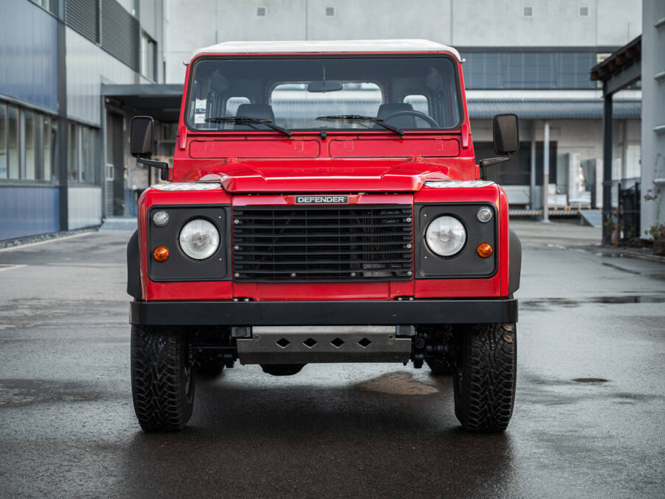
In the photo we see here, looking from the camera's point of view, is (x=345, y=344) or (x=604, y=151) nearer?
(x=345, y=344)

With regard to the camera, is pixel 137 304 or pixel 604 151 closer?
pixel 137 304

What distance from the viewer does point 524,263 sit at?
1869 cm

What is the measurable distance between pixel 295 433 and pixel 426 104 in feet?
7.90

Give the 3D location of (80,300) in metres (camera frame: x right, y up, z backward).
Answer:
(-3.21, -0.65, -12.23)

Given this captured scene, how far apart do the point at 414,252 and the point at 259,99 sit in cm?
211

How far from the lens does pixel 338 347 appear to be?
491 centimetres

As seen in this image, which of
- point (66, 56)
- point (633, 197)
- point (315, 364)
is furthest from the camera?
point (66, 56)

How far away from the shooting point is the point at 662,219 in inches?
802

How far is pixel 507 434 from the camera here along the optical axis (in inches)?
214

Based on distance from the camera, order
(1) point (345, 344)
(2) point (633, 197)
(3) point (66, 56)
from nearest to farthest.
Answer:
(1) point (345, 344), (2) point (633, 197), (3) point (66, 56)

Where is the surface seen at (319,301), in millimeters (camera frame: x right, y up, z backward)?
(-68, -265, -4953)

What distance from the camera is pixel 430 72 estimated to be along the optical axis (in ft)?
21.5

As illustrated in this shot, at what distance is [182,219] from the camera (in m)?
5.01

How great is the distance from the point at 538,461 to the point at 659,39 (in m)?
17.6

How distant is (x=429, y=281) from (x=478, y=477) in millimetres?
1022

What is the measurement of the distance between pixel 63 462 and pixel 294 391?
211cm

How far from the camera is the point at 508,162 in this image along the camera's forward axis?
45261mm

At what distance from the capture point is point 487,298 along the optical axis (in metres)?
5.02

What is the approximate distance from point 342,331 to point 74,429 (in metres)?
1.80

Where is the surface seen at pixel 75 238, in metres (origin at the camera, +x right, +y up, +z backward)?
(-7.03, 0.31, -26.35)

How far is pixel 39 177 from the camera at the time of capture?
2604cm

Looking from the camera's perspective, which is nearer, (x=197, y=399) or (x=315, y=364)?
(x=197, y=399)
